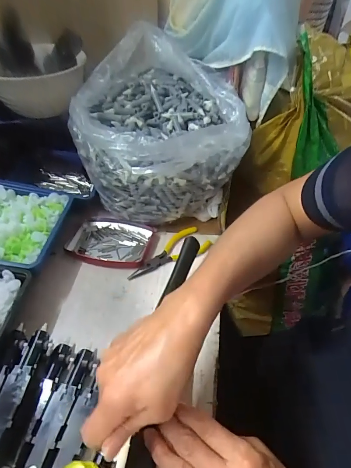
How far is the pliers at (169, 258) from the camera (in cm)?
45.6
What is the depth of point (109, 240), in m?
0.463
